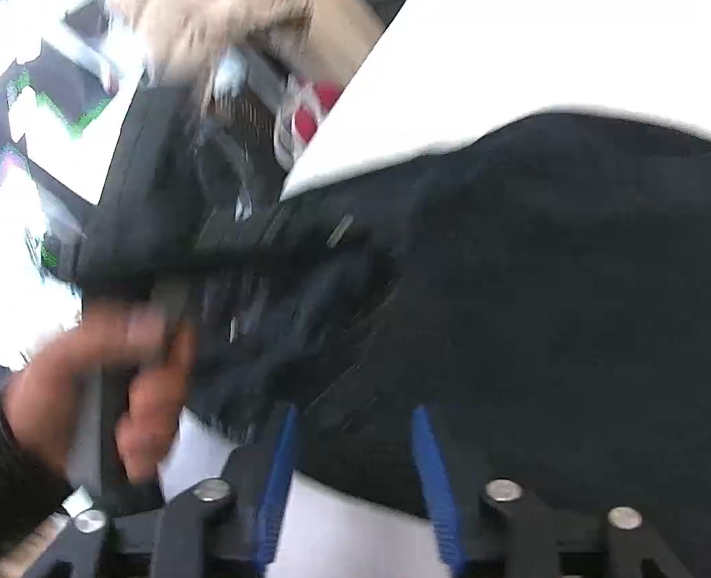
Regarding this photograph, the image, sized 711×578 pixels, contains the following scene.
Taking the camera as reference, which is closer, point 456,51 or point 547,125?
point 547,125

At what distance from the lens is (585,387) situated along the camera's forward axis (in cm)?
18.2

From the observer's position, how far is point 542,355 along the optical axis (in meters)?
0.205

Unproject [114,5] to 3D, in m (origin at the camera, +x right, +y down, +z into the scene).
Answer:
(-0.705, -0.840, 0.887)

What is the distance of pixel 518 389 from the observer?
0.204m

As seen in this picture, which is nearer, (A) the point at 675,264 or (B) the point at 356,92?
(A) the point at 675,264

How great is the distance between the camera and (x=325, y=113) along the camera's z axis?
137.6 cm

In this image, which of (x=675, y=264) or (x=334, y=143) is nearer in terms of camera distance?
(x=675, y=264)

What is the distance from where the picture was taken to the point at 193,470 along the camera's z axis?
0.309 meters

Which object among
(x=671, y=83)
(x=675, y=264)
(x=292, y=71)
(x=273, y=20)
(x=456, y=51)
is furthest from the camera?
(x=292, y=71)

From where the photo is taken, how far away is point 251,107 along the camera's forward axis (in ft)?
4.973

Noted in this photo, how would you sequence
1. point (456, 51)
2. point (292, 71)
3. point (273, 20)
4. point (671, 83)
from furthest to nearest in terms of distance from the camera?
point (292, 71) > point (273, 20) > point (456, 51) > point (671, 83)

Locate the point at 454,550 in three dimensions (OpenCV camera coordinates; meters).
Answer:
(0.018, 0.046, 0.063)

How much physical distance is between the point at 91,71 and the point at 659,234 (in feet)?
7.983

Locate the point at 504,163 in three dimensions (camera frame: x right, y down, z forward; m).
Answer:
(0.105, -0.088, 0.276)

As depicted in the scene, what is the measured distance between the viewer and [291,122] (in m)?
1.346

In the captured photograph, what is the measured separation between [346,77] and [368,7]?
40.3 cm

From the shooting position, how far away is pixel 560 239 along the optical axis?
231 millimetres

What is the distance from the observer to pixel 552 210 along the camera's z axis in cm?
23.9

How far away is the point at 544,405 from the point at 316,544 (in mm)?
153

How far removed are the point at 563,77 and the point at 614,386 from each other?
30.2cm

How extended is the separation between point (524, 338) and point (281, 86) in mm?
1391

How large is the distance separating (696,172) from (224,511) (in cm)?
29.4
